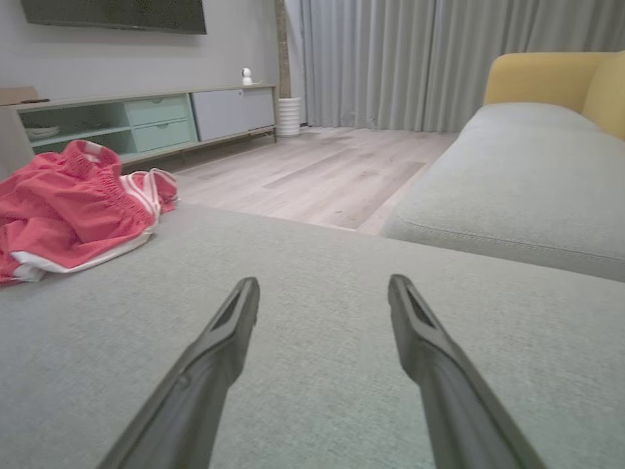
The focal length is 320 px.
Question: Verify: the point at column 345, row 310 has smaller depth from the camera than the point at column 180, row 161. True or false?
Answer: true

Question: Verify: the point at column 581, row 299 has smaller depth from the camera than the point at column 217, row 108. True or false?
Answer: true

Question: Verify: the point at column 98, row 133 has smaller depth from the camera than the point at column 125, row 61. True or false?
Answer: true

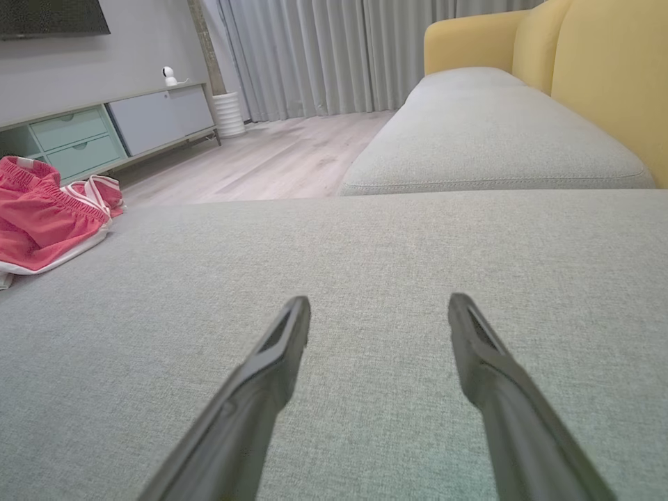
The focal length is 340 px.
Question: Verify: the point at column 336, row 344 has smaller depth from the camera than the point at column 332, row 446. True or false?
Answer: false

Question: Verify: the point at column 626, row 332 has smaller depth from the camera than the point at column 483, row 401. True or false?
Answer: false

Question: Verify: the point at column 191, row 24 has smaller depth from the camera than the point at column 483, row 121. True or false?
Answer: false

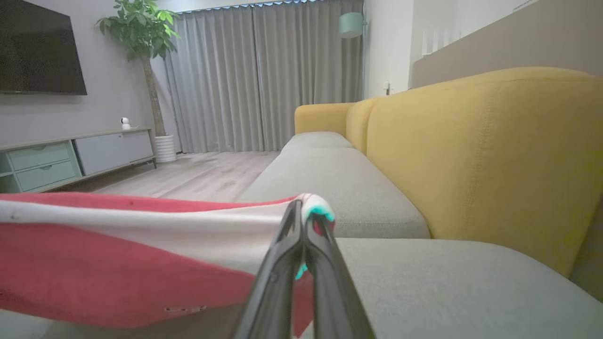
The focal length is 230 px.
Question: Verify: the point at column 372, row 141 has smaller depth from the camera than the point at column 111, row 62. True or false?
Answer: true

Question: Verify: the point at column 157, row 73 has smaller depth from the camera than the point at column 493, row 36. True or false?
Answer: false

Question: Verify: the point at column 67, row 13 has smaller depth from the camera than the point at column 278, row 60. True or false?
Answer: true

